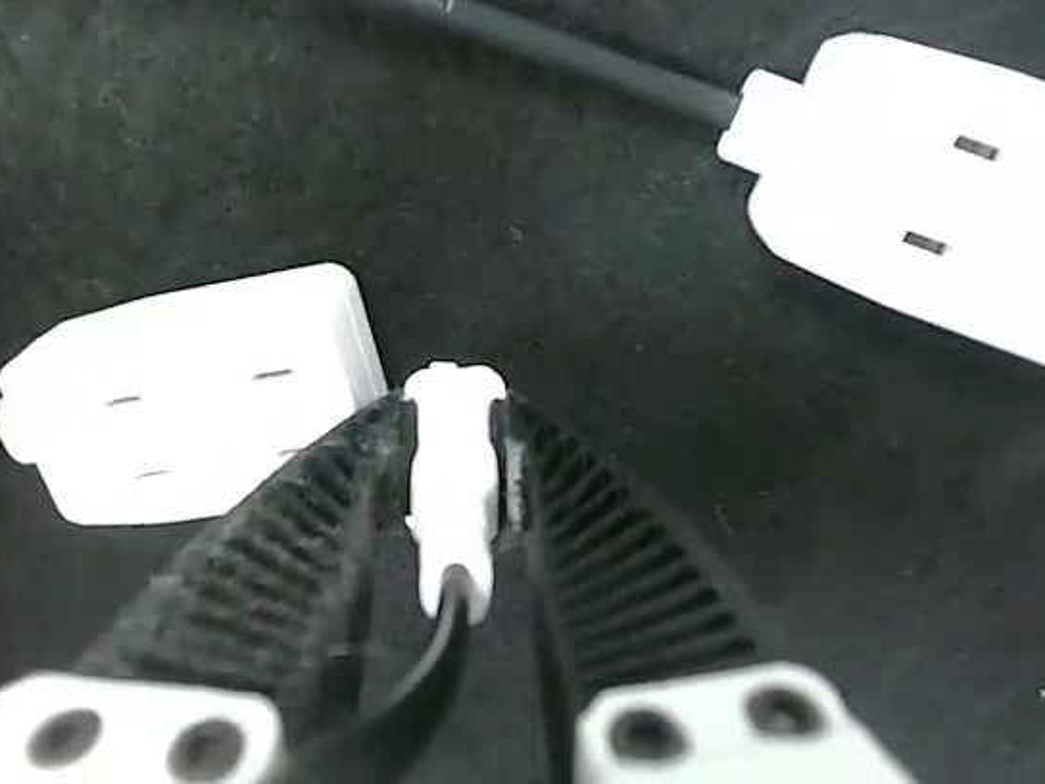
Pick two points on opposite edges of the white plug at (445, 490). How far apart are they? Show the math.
Physical span: about 1.2 cm
Opposite edges: (410, 489), (500, 494)
Span in pixels = sqrt((500 - 410)^2 + (494 - 489)^2) = 90 px
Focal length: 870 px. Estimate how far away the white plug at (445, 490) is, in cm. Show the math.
Depth = focal length * physical span / span in pixels = 870 * 1.2 / 90 = 11.6 cm
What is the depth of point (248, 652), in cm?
8.4
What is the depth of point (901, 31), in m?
0.109
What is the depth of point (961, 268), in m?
0.099
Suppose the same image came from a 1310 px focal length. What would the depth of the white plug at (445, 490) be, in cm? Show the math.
Depth = focal length * physical span / span in pixels = 1310 * 1.2 / 90 = 17.5 cm
